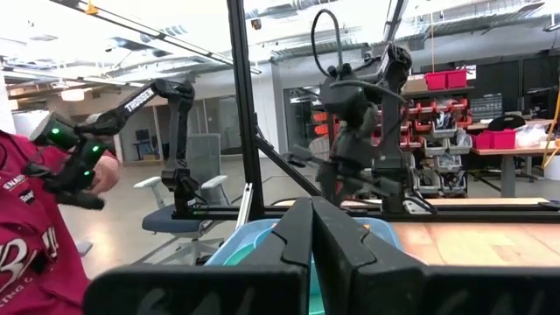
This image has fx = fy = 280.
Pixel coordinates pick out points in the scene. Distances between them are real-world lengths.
Pixel (138,127) lies at a distance from pixel (333,209) of about 558 cm.
The z-distance from the camera to pixel (333,209) is 9 cm.
The picture puts pixel (125,61) at a depth of 499 cm.
Pixel (429,62) has a depth from the camera of 476 cm.
The estimated distance from pixel (125,61) to pixel (492,91) is 574 cm.
In this image, the depth of pixel (436,204) is roughly 75 cm.
Pixel (505,199) lies at roughly 75 cm from the camera.
